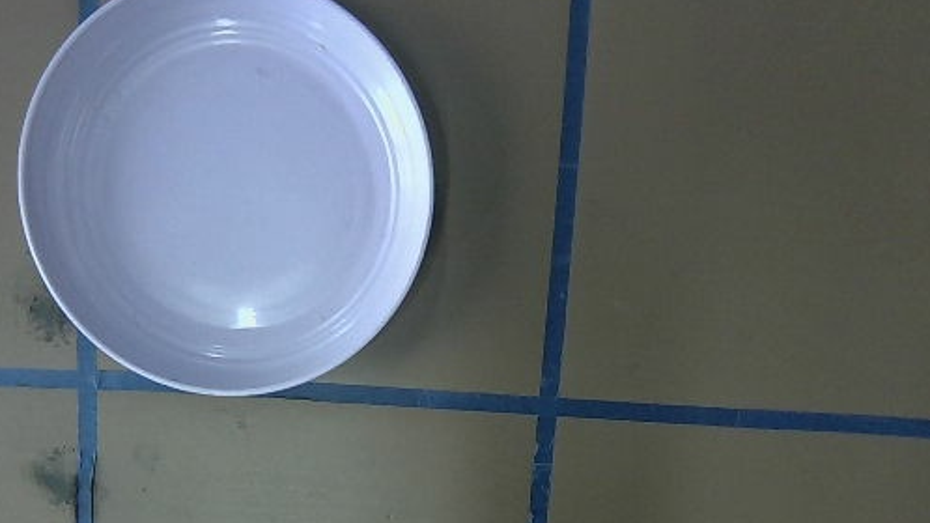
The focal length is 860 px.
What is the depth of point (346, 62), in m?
0.42
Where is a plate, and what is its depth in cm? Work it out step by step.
Position in the image: (228, 176)
Edges: (19, 181), (432, 181)
Span in the image = 432 − 19 = 413 px
Actual span ≈ 19.7 cm
Distance from the camera = focal length × actual span ÷ span in the image = 860 × 19.7 ÷ 413 = 41.0 cm
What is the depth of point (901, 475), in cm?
44.8
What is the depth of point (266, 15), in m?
0.41
